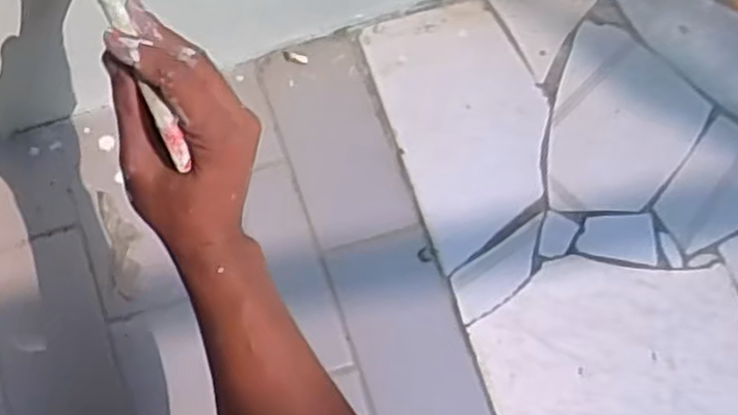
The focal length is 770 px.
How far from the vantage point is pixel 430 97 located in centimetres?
76.8

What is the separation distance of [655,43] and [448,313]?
341 millimetres

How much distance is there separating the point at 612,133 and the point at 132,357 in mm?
492

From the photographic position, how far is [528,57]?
2.657 ft

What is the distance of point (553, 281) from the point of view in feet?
2.48

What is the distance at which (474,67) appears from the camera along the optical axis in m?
0.79

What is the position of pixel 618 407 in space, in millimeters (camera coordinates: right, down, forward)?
(206, 176, 740)

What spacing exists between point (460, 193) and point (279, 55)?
21.2 centimetres

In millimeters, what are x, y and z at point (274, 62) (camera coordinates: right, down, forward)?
(-94, -138, 746)

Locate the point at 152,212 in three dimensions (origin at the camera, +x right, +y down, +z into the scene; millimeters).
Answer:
(-130, 2, 447)

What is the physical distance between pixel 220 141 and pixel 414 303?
0.34m

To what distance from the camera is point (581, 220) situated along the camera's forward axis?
772mm

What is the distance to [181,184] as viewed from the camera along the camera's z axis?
1.426 feet

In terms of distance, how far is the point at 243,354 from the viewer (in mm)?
438

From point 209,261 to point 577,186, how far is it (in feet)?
1.41

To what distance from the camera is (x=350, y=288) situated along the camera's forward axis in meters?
0.71

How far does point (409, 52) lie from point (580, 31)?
169 millimetres

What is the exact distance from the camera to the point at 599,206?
778 millimetres
